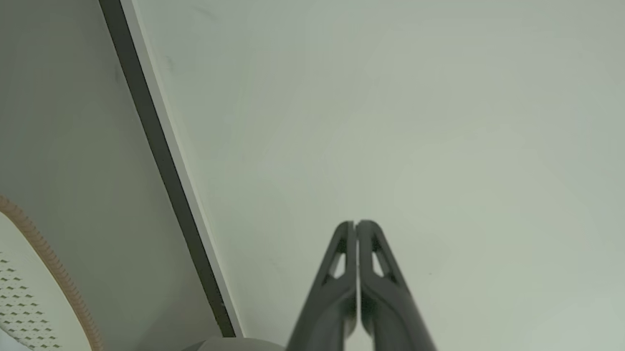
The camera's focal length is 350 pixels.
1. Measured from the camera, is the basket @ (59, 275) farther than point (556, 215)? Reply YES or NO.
NO
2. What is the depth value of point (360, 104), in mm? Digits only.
686
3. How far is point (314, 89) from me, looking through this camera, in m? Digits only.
0.691
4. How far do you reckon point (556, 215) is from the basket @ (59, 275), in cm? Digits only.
87.1
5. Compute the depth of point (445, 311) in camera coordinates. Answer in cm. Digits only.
86.8
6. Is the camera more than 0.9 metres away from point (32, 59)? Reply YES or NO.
NO
